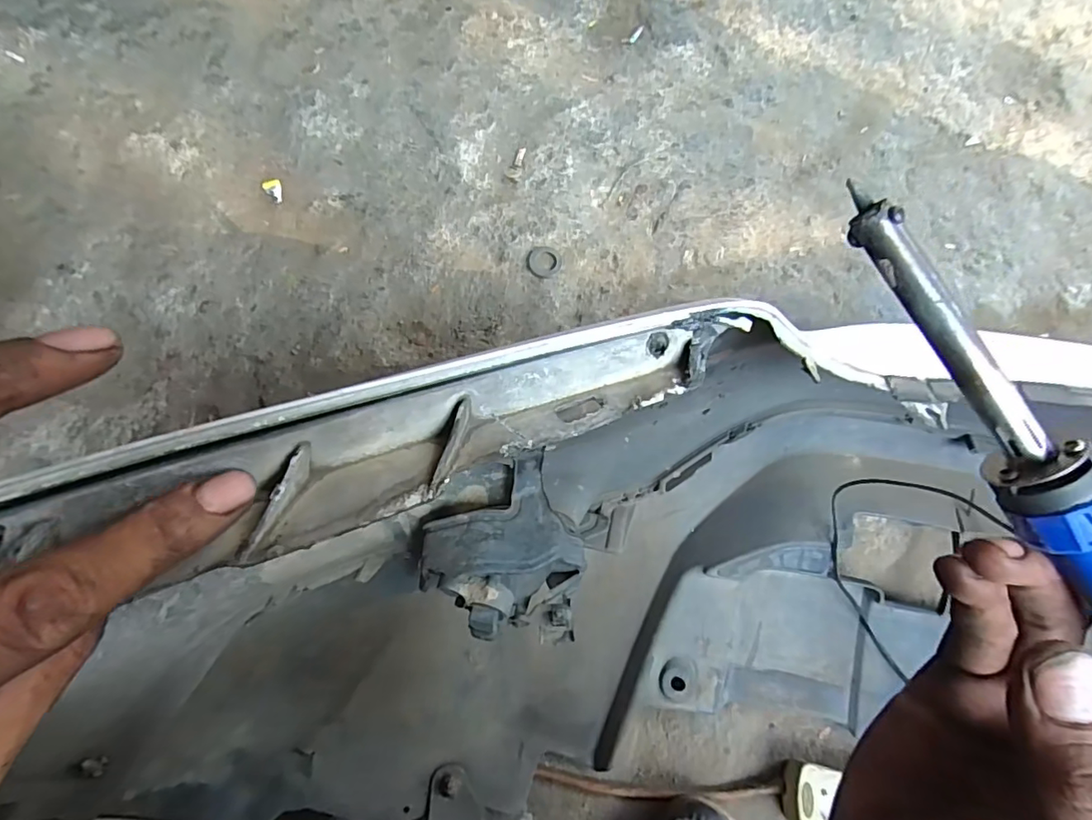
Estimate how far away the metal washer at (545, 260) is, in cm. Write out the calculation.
Edges: (525, 262), (561, 262)
Actual size ~ 4.8 cm
Size in pixels = 561 - 525 = 36 px
Focal length ~ 530 px
Depth = focal length * actual size / size in pixels = 530 * 4.8 / 36 = 70.7 cm
